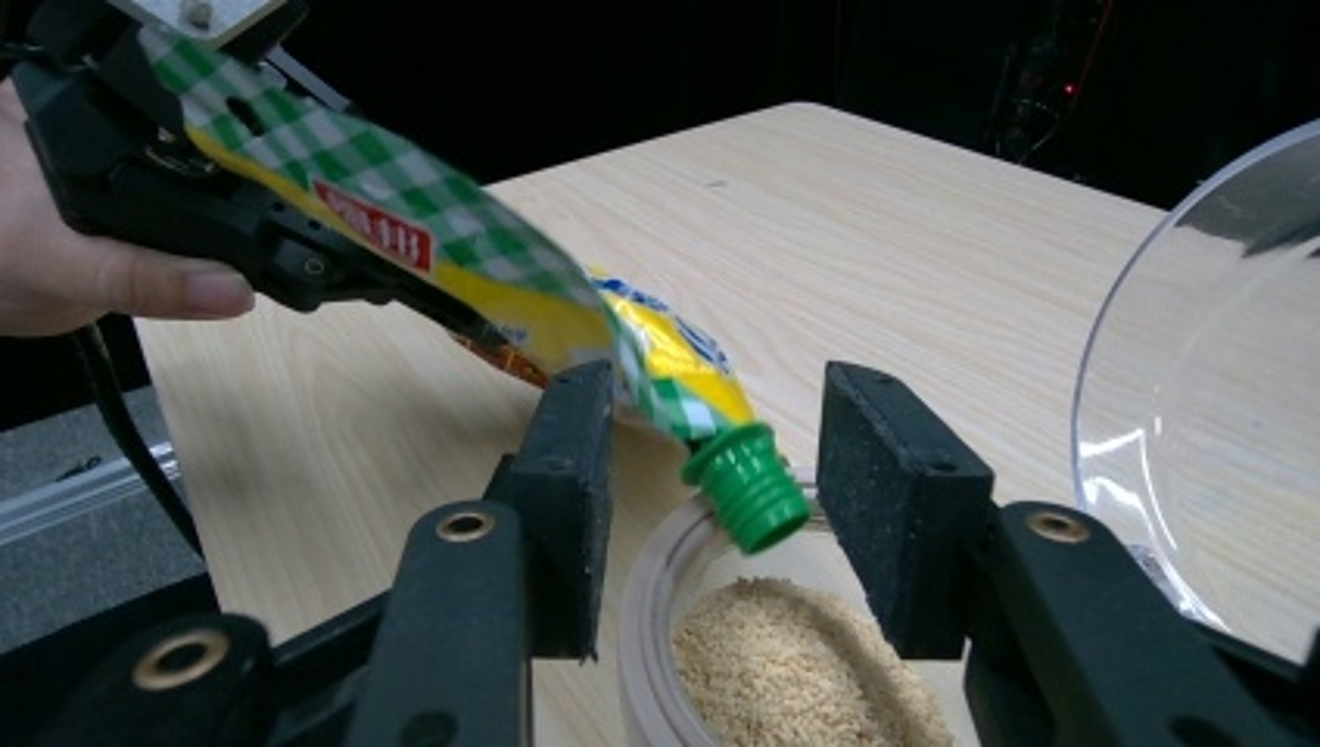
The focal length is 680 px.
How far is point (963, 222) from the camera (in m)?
0.464
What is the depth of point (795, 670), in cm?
14.6
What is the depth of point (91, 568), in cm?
101.0
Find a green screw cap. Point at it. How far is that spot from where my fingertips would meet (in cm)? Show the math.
Where the fingertips would meet: pixel (712, 412), depth ~ 11.2 cm
Green screw cap: pixel (736, 468), depth ~ 14.4 cm
Forward = object depth - fingertip depth = 14.4 - 11.2 = 3.2 cm
Right of the fingertips ~ 0.8 cm
Down from the fingertips ~ 1.4 cm
Total distance = sqrt(forward**2 + right**2 + down**2) = sqrt(3.2**2 + 0.8**2 + 1.4**2) = 3.6 cm
